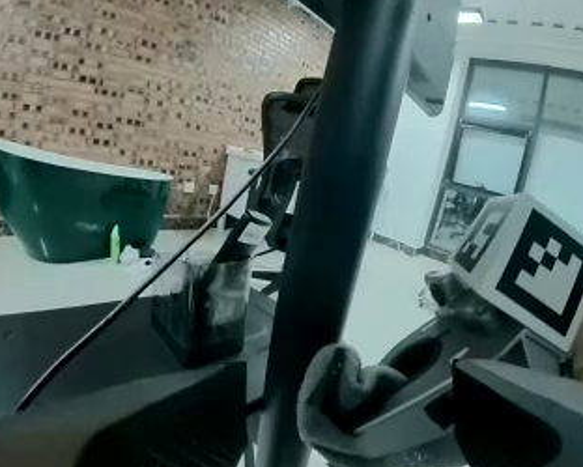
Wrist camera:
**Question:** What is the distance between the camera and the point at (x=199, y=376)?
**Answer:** roughly 7 cm

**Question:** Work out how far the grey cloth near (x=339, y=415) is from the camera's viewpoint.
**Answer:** roughly 14 cm

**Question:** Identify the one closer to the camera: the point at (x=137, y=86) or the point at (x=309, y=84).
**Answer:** the point at (x=309, y=84)

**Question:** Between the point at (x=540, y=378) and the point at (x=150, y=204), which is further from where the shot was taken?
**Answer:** the point at (x=150, y=204)

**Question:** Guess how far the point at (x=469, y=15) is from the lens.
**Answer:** roughly 186 cm

